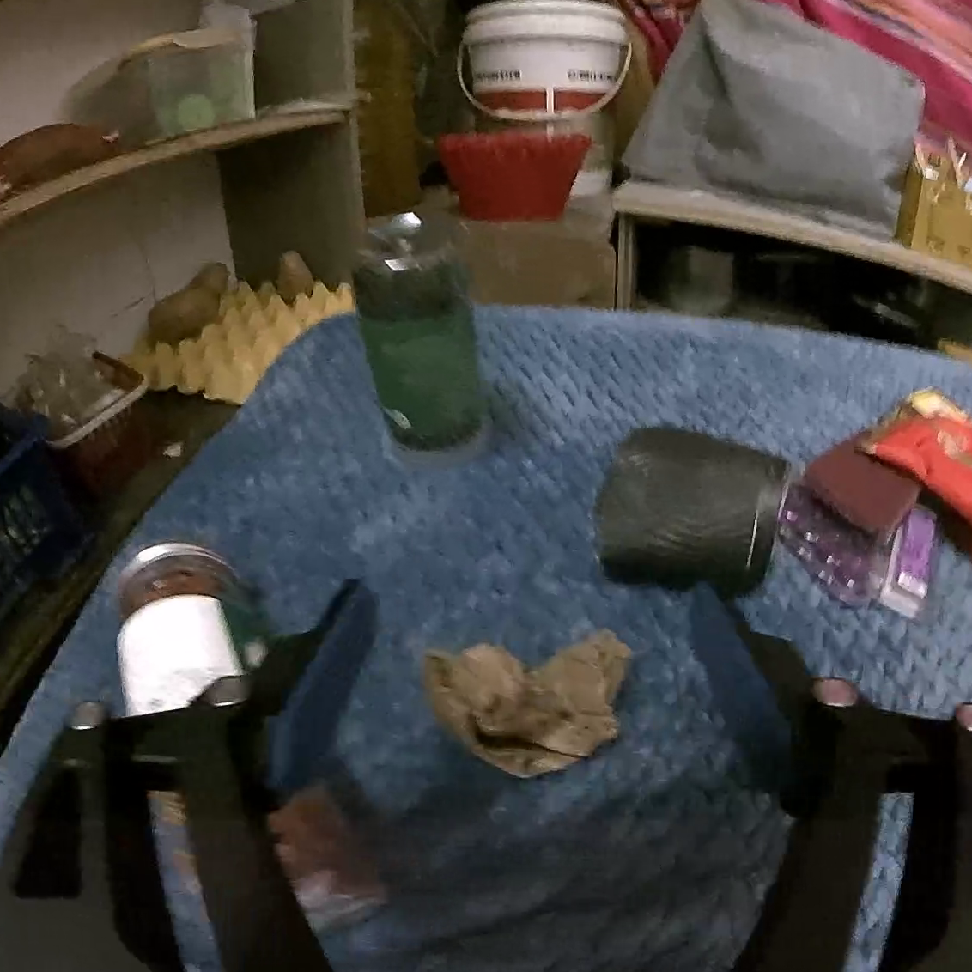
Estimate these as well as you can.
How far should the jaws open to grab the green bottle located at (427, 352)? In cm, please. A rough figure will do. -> approximately 5 cm
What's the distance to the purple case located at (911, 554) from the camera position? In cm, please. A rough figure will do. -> approximately 21 cm
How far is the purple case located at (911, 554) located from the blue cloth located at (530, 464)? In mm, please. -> approximately 208 mm
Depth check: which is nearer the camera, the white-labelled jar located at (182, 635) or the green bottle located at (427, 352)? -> the white-labelled jar
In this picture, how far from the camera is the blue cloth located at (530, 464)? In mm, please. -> approximately 285 mm
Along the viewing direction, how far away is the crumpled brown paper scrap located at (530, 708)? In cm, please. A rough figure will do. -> approximately 15 cm
